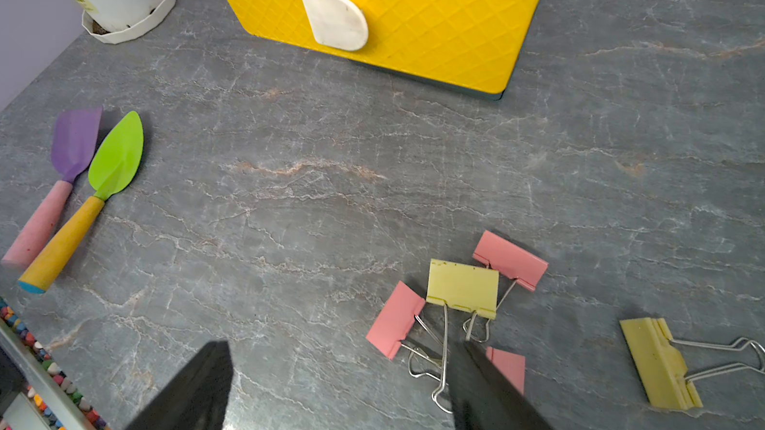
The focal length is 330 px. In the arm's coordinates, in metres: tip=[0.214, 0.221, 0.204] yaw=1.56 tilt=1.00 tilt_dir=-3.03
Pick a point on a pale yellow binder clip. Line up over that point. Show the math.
Pale yellow binder clip: at (666, 377)
Where the gripper would land: (381, 374)
Offset right in the picture ~ 0.187 m
Offset up in the picture ~ -0.002 m
Picture right, in the arm's axes = (cos(yaw), sin(yaw)) = (cos(1.56), sin(1.56)) = (0.011, 1.000)
Picture up, in the arm's axes = (-sin(yaw), cos(yaw)) = (-1.000, 0.011)
Move = offset right * picture right + offset up * picture up = 0.187 * (0.011, 1.000) + (-0.002) * (-1.000, 0.011) = (0.004, 0.187) m
Goal = tip + move = (0.214, 0.221) + (0.004, 0.187) = (0.218, 0.408) m
Length of the move = sqrt(0.004**2 + 0.187**2) = 0.187 m
Lined up before the move (within 0.02 m)? 0.187 >= 0.02, so no
